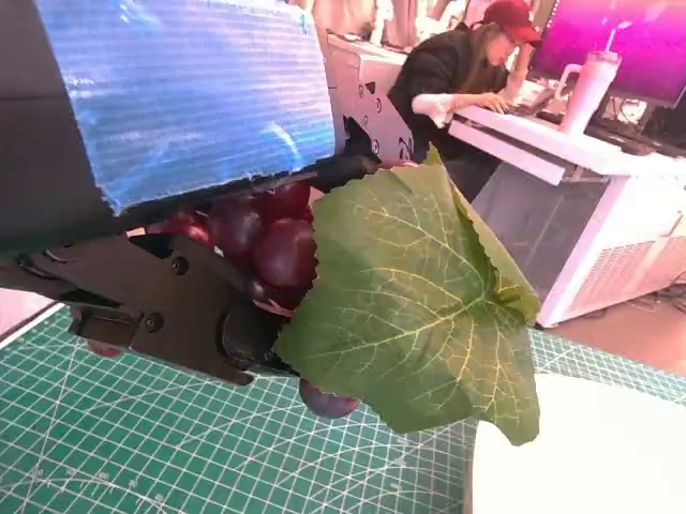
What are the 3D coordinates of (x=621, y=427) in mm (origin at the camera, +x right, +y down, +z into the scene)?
(190, 115, 283)

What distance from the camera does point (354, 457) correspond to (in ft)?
0.829

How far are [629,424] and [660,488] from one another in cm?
4.3

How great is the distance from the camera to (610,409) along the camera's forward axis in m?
0.280

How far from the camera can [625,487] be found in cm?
27.6

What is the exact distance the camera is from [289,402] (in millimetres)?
277

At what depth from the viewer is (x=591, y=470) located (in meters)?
0.275

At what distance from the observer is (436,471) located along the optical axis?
0.256 m

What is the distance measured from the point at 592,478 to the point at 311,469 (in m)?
0.186

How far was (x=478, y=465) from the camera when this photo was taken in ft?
0.688

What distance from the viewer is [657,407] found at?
0.279 meters

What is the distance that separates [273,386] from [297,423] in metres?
0.033

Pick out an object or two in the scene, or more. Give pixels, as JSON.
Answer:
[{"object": "large green leaf", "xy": [418, 311]}, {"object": "grapes", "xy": [266, 243]}]

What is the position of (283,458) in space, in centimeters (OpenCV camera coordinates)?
(-3.3, 11.5, 24.1)
